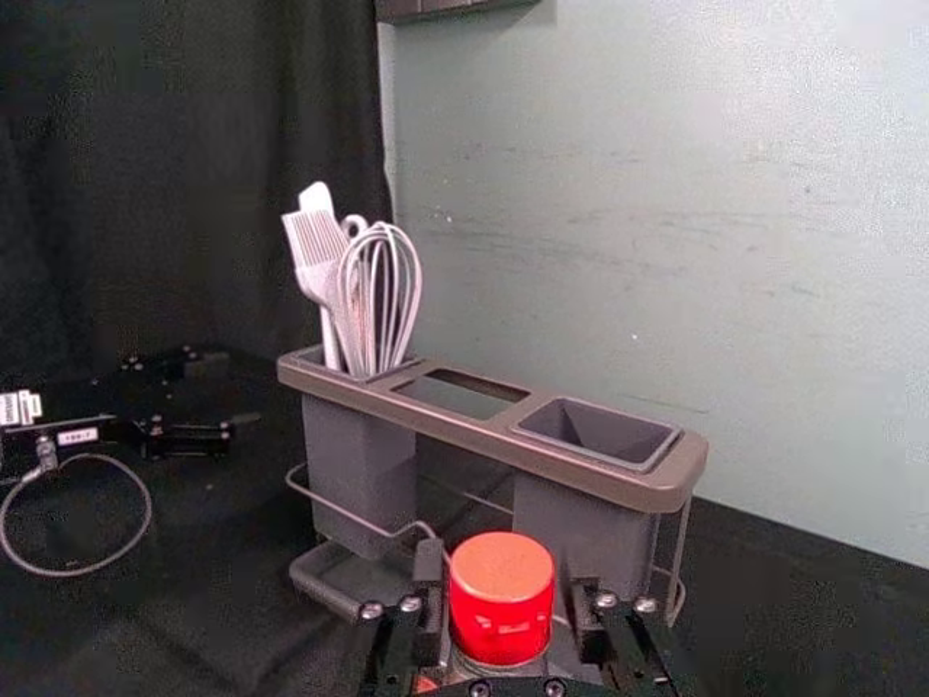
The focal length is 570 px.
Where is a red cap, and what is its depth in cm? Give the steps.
Location: (501, 588)
Opposite edges: (502, 532), (502, 665)
Size in pixels = 665 − 532 = 133 px
Actual size ≈ 3.4 cm
Distance from the camera = focal length × actual size / size in pixels = 570 × 3.4 / 133 = 14.6 cm
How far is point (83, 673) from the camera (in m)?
0.317
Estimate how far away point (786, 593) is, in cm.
38.2
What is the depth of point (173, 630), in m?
0.345
